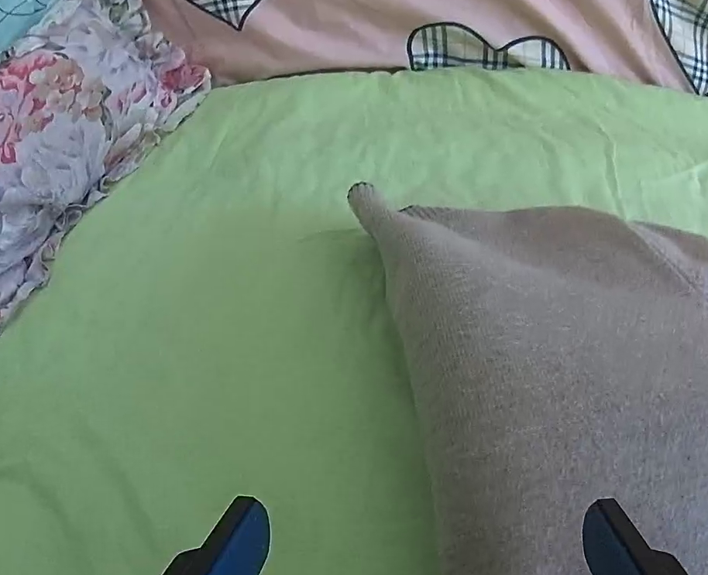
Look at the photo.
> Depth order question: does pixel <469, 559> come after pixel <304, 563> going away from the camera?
No
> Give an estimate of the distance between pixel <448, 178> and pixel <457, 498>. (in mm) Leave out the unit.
310
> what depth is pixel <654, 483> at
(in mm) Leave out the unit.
159
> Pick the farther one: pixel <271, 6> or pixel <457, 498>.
pixel <271, 6>
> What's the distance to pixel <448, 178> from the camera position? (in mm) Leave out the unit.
416
